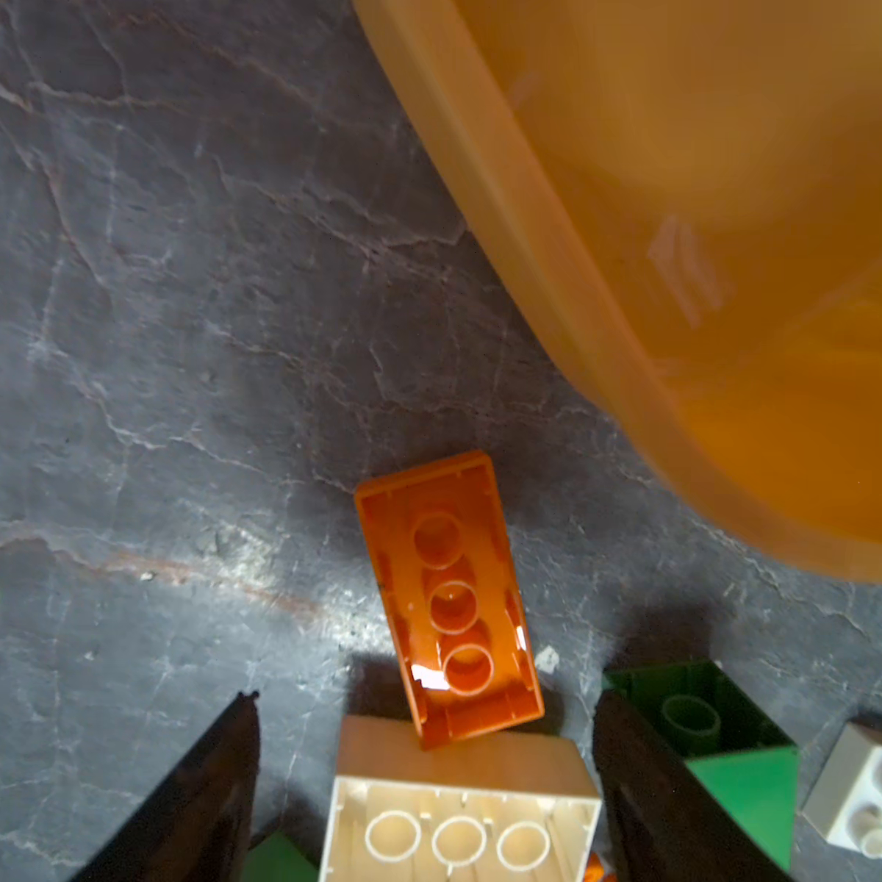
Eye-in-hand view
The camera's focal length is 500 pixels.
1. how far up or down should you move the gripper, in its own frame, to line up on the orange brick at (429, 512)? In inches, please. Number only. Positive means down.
-0.9
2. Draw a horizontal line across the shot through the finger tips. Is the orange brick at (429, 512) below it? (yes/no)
no
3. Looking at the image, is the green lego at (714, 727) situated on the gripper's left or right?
right
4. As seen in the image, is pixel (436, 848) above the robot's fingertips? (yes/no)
no
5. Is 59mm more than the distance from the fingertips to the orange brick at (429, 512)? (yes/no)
yes
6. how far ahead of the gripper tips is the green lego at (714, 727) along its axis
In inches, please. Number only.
0.6
